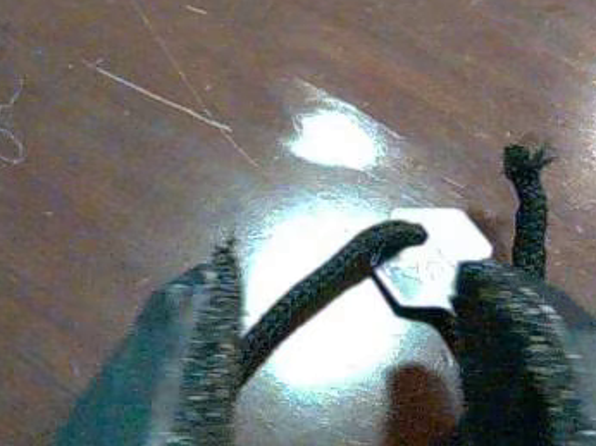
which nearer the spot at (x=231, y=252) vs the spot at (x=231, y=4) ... The spot at (x=231, y=252).
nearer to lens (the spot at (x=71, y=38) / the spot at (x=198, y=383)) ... The spot at (x=198, y=383).
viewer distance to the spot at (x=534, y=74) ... 17 cm.
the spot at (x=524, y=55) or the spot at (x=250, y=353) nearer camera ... The spot at (x=250, y=353).
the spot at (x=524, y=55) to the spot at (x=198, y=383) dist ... 13 cm.
